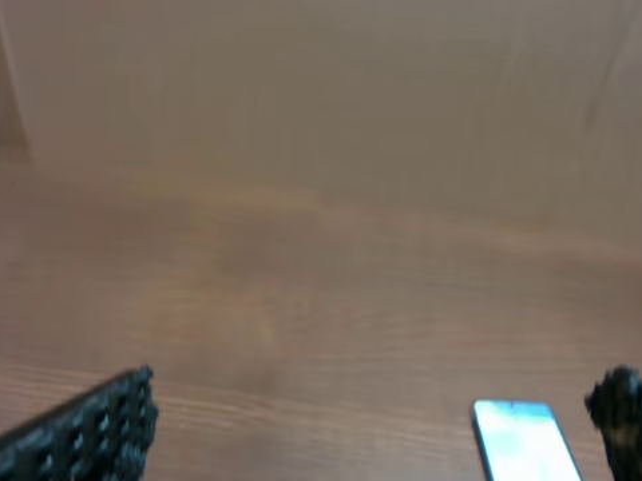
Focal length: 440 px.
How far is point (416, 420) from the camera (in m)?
0.378
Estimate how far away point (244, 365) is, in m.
0.398
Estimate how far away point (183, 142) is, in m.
0.646
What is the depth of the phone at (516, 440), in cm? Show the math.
Physical size ≈ 8.0 cm
Endpoints: (476, 440), (566, 440)
Size in the image = 566 − 476 = 90 px
Distance = focal length × physical size ÷ size in the image = 440 × 8.0 ÷ 90 = 39.1 cm
